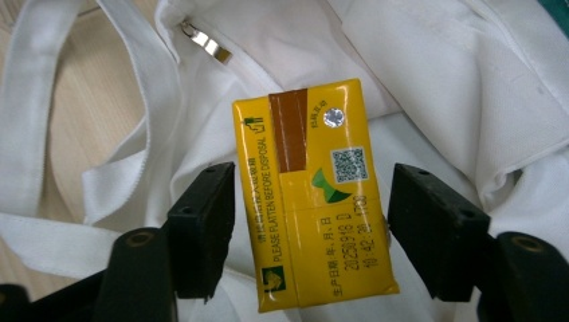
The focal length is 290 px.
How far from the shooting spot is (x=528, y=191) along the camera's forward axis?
14.6 cm

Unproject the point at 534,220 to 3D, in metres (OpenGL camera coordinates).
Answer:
(0.131, -0.031, -0.151)

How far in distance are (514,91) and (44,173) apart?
0.28 metres

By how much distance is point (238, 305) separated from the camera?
0.491 feet

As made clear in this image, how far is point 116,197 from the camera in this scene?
136 millimetres

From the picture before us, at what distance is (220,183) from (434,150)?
0.17 metres

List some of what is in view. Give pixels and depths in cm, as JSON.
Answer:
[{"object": "white cloth bag", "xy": [471, 87], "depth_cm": 16.7}]

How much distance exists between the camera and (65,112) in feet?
0.63

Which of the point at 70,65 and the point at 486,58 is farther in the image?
the point at 70,65

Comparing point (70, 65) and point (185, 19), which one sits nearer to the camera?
point (185, 19)

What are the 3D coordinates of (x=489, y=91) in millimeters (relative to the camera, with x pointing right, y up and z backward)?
(109, 37, -154)

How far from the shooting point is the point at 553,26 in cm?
14.9

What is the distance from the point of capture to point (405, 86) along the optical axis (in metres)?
0.18

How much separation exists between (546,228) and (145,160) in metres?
0.20

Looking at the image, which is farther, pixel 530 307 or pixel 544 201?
pixel 544 201

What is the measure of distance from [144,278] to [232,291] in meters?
0.11

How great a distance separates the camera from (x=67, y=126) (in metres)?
0.19

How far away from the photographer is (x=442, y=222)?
6.8 centimetres
